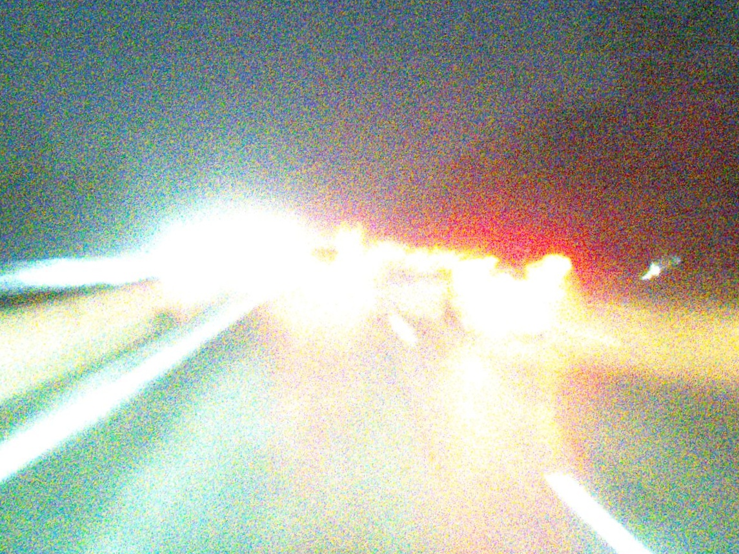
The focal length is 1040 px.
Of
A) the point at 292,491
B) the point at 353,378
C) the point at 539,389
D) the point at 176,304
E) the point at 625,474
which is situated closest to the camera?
the point at 292,491

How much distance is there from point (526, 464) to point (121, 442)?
324 cm

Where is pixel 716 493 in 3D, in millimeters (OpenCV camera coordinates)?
(2269, 1349, 6905)

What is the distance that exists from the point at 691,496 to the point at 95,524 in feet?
12.2

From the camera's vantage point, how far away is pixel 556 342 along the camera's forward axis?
18221 mm

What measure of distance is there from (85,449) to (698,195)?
2845 inches

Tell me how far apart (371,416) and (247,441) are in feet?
5.03

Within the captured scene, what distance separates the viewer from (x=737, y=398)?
11370 millimetres

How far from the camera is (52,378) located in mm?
12103

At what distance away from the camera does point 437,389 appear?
476 inches

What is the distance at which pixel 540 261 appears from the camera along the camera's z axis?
59.9 ft

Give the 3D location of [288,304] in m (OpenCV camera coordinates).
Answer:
(-2.26, 0.75, 29.07)

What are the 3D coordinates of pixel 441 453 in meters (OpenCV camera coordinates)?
(0.55, 1.29, 8.07)

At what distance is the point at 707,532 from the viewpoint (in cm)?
592

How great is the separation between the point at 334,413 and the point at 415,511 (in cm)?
369

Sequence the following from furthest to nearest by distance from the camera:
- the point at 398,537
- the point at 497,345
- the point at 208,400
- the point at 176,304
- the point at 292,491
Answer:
1. the point at 176,304
2. the point at 497,345
3. the point at 208,400
4. the point at 292,491
5. the point at 398,537

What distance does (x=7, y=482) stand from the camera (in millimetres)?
7005

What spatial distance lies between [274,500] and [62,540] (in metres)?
1.39

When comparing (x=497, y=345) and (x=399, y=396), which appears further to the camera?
(x=497, y=345)

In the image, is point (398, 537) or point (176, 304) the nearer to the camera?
point (398, 537)

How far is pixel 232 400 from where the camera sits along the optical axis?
10775mm

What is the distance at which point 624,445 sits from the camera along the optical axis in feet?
27.6
